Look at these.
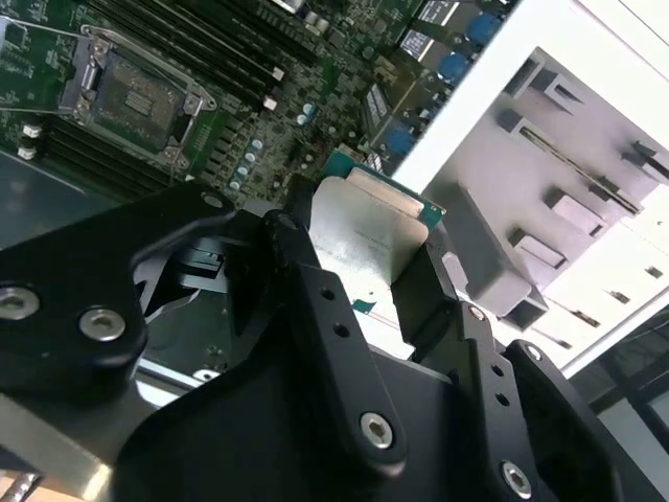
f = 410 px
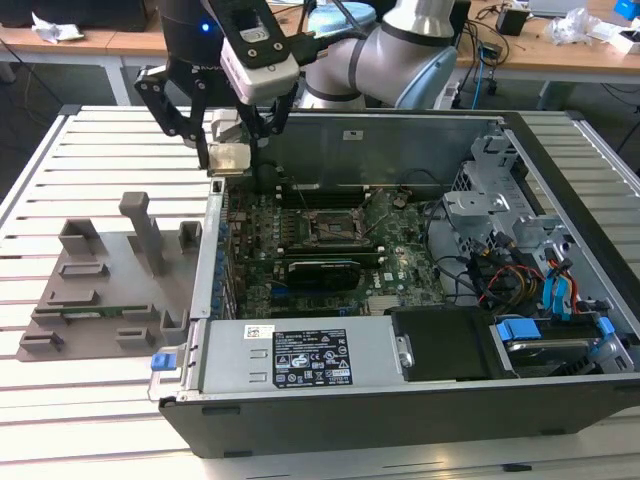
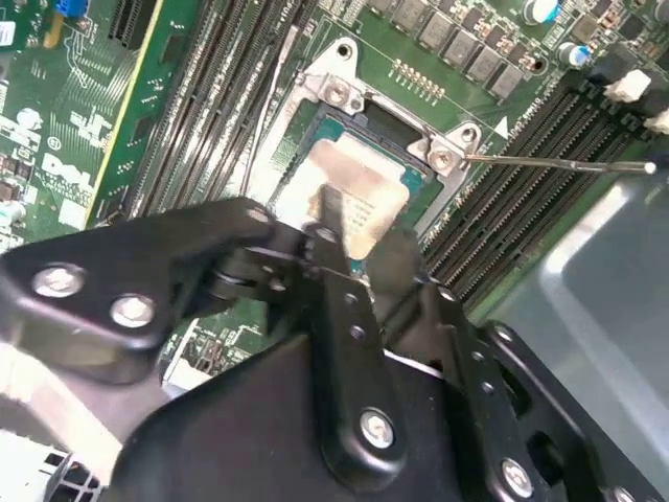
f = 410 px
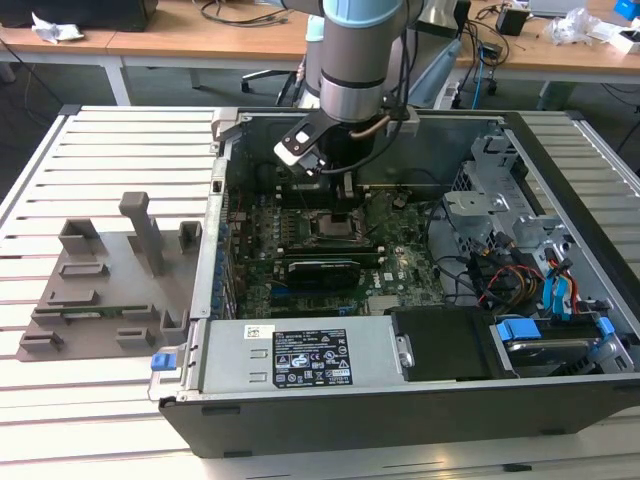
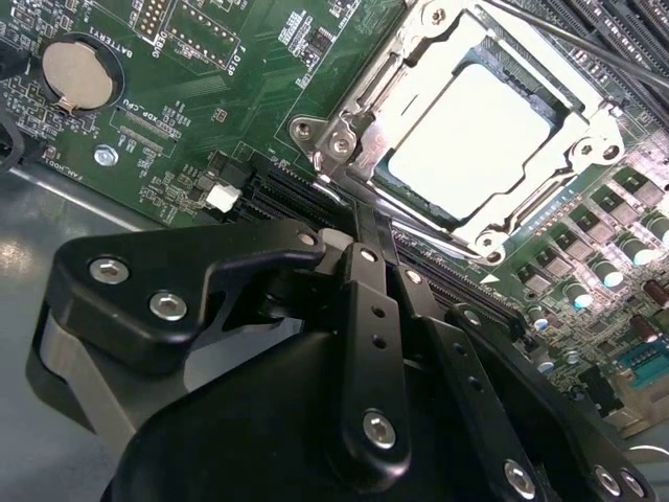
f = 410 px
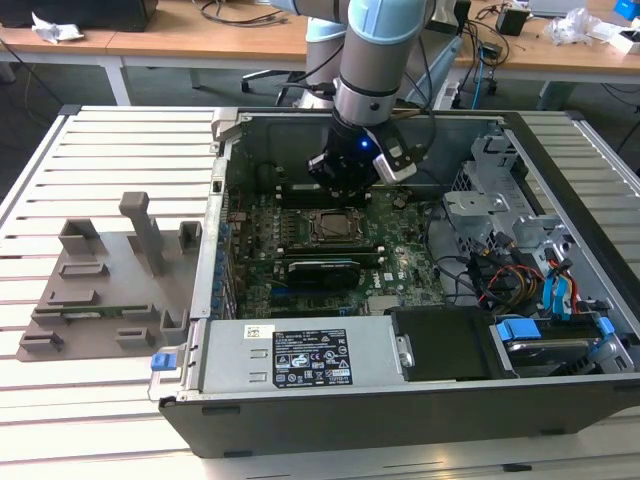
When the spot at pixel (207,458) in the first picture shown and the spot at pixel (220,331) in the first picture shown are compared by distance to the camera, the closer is the spot at pixel (207,458) in the first picture shown.
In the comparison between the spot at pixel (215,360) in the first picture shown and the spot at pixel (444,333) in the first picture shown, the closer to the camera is the spot at pixel (444,333) in the first picture shown.
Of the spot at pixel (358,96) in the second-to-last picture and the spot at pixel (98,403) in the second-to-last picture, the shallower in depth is the spot at pixel (98,403) in the second-to-last picture.
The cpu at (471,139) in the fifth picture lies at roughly 137 mm from the camera.
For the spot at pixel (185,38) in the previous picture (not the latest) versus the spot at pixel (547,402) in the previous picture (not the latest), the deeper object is the spot at pixel (185,38) in the previous picture (not the latest).
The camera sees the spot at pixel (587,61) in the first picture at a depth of 314 mm.
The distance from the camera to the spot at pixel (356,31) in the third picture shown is 143 mm.
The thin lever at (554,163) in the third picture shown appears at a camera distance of 116 mm.
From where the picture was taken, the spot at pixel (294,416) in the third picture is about 65 mm away.
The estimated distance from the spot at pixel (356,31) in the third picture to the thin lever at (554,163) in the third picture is 80 mm.
